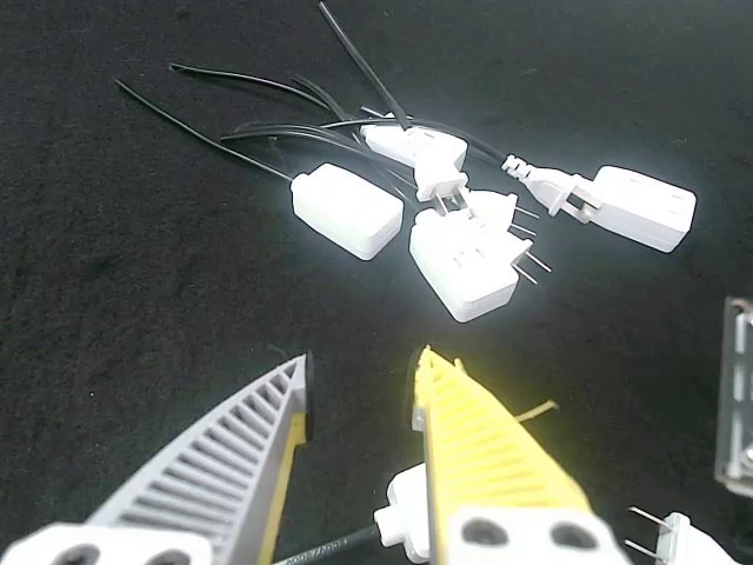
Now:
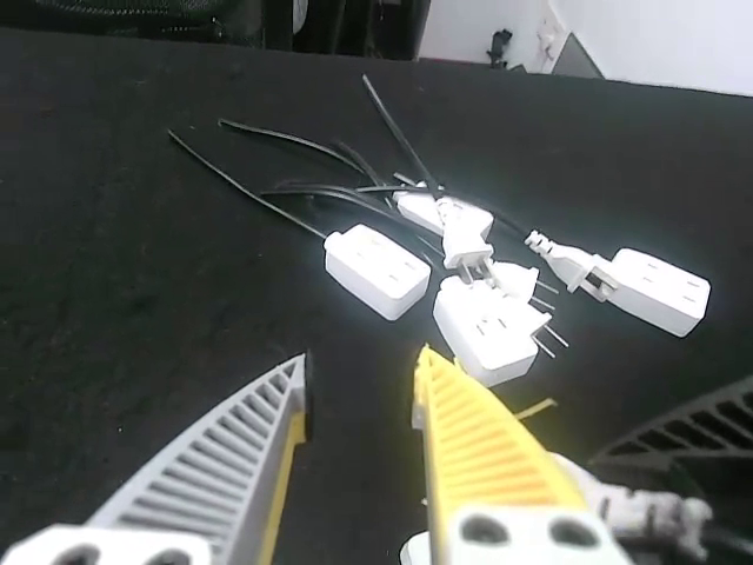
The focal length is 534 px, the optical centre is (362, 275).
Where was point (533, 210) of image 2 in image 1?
[509, 133]
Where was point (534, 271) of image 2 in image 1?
[512, 197]
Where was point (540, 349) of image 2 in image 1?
[521, 276]
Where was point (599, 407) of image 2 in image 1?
[584, 330]
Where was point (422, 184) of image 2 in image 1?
[390, 115]
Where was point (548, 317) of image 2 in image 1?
[529, 243]
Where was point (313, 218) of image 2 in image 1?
[277, 160]
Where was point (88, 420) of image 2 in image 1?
[57, 388]
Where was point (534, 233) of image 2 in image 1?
[511, 158]
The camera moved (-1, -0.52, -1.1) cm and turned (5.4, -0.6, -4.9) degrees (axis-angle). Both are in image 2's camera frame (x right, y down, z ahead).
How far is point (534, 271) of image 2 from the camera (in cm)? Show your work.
In image 1: (512, 197)
Lens distortion: small
With the camera's turn undone = (512, 197) rotated by (-5.4, 0.6, 4.9) degrees = (521, 261)
Shift in x = 521 - 534 = -13 px
Pixels from centre = 521 - 362 = 159 px
Depth = (focal length * move right - pixels from centre * move ahead) / shift = (534 * (-1) - 159 * (-1.1)) / (-13) = (-534 - (-174.9)) / (-13) = -359.1 / (-13) = 27.6 cm
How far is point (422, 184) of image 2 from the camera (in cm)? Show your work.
In image 1: (390, 115)
Lens distortion: small
With the camera's turn undone = (390, 115) rotated by (-5.4, 0.6, 4.9) degrees = (406, 171)
Shift in x = 406 - 422 = -16 px
Pixels from centre = 406 - 362 = 44 px
Depth = (focal length * move right - pixels from centre * move ahead) / shift = (534 * (-1) - 44 * (-1.1)) / (-16) = (-534 - (-48.4)) / (-16) = -485.6 / (-16) = 30.4 cm
